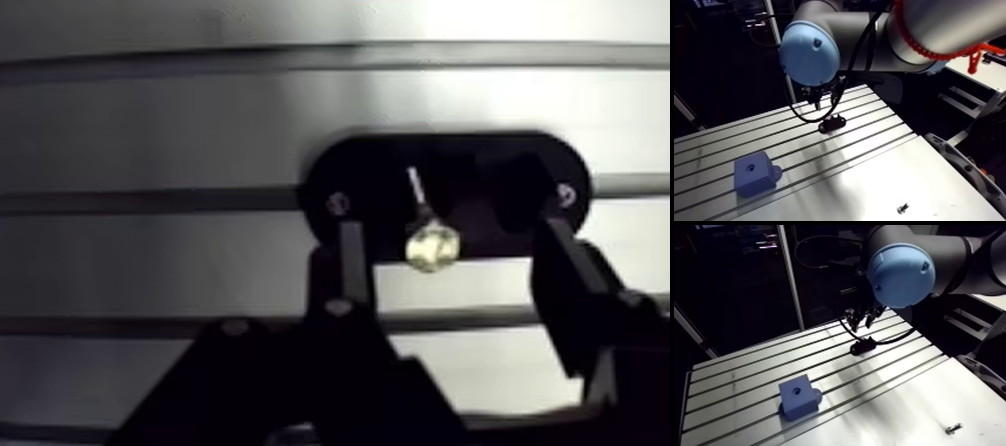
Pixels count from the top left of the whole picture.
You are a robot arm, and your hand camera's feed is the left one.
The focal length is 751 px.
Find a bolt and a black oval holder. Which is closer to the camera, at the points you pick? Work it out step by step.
Bolt: pixel (427, 236), depth ~ 21.8 cm
Black oval holder: pixel (495, 174), depth ~ 24.7 cm
Depths: 21.8 < 24.7
Closer to the camera: bolt
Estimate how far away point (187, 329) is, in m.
0.282
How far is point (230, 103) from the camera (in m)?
0.260
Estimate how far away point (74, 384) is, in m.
0.282
